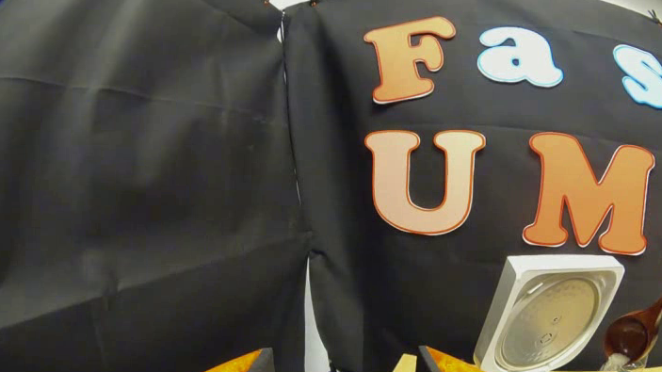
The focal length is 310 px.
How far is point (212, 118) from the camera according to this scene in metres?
0.623

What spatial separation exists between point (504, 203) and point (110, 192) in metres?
0.806

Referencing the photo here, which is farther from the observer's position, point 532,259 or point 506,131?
point 506,131

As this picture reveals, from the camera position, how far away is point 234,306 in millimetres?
599

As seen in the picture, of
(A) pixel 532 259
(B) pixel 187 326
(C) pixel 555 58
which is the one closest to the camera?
(A) pixel 532 259

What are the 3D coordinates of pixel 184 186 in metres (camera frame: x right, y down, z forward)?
(-0.282, -0.006, 0.532)

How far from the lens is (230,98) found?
26.95 inches

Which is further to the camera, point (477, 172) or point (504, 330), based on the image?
point (477, 172)

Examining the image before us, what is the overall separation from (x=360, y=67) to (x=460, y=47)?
12.01 inches

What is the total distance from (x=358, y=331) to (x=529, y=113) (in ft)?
3.035

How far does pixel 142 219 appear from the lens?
1.436 feet

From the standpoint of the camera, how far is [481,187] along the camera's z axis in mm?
670

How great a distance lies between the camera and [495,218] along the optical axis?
0.644m

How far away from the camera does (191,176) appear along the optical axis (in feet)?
1.813

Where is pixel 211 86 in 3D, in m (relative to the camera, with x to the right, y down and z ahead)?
(-0.273, -0.270, 0.626)

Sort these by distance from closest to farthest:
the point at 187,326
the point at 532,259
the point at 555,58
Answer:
the point at 532,259 < the point at 187,326 < the point at 555,58

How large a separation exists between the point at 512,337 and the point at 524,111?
0.599 metres

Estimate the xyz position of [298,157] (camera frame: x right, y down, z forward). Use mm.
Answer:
(-101, -100, 916)

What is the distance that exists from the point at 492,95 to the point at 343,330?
0.927 m

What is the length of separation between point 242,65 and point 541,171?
81.8 centimetres

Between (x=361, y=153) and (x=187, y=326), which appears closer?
(x=187, y=326)

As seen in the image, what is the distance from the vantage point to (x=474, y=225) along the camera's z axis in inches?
26.51

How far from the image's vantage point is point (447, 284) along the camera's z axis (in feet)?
2.259
